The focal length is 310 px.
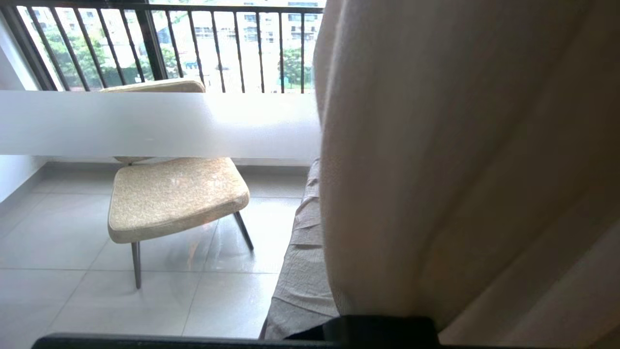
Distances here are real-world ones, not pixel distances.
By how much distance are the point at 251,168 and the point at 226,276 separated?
2.698 feet

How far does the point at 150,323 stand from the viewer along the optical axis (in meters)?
1.365

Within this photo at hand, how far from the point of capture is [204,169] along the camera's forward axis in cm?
157.8

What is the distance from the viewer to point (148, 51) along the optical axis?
177.3 cm

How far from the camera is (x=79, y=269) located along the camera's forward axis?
155.9cm

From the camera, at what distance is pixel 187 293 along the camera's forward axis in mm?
1473

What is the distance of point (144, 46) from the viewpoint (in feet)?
5.786

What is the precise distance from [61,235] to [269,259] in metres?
1.174

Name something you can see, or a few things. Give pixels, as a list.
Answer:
- curtains (435,169)

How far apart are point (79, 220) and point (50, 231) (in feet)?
0.472

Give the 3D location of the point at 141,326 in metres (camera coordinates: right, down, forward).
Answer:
(-0.750, 0.642, 1.349)

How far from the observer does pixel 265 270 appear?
1.575 metres

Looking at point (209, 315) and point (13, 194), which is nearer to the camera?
point (209, 315)

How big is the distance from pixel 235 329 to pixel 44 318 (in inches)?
33.98

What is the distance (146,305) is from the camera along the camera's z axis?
1.429 meters

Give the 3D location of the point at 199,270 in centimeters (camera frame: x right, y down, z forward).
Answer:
(-57.3, 45.9, 157.6)
